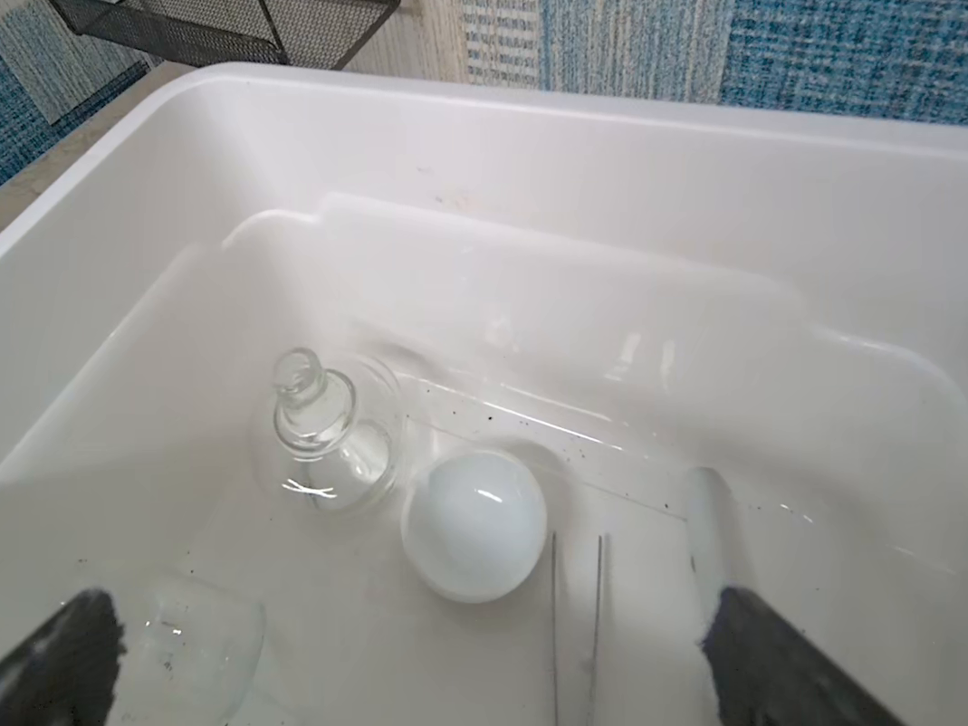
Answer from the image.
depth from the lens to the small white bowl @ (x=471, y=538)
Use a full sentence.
The range from the camera to the small white bowl @ (x=471, y=538) is 28.7cm.
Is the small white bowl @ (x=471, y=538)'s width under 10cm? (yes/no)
Yes
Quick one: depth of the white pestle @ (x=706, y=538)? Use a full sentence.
The range from the camera to the white pestle @ (x=706, y=538) is 26.8cm.
